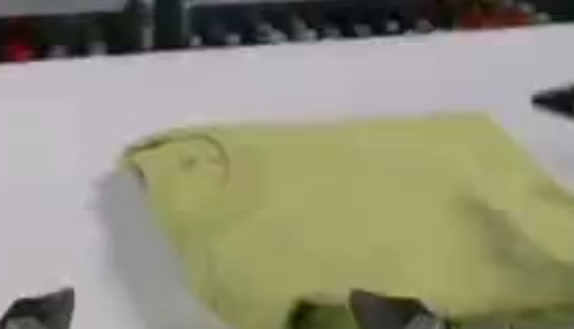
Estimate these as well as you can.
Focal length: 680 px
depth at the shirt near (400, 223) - 390 mm
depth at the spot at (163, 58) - 623 mm
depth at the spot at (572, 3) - 1576 mm
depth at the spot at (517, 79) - 658 mm
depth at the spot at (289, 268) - 340 mm
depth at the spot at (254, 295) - 320 mm
